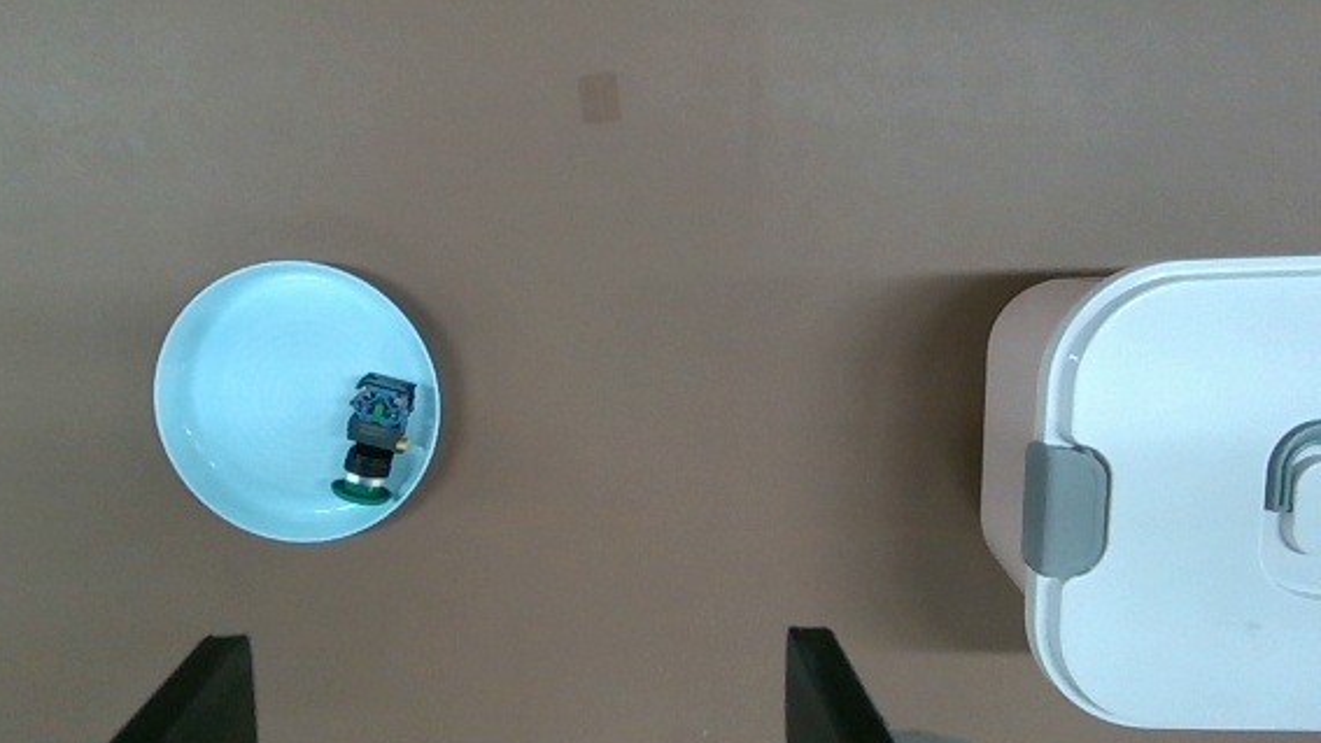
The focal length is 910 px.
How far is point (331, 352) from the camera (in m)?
0.58
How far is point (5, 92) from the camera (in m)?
0.57
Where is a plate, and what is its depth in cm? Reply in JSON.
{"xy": [266, 352], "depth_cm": 58.3}
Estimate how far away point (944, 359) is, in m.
0.57
